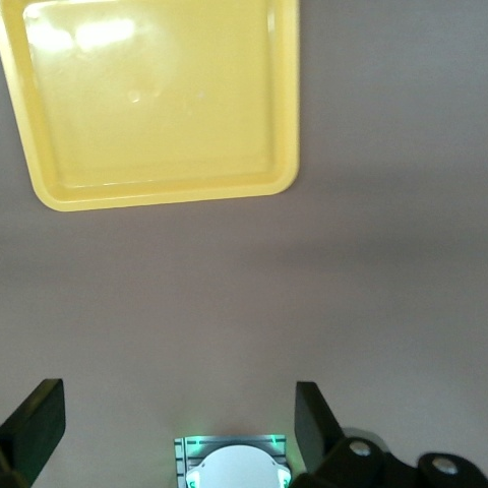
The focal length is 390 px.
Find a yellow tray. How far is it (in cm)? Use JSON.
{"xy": [149, 101], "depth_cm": 48.5}
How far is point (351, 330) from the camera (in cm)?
60.9
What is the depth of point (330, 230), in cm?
54.9
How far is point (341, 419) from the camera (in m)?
0.674
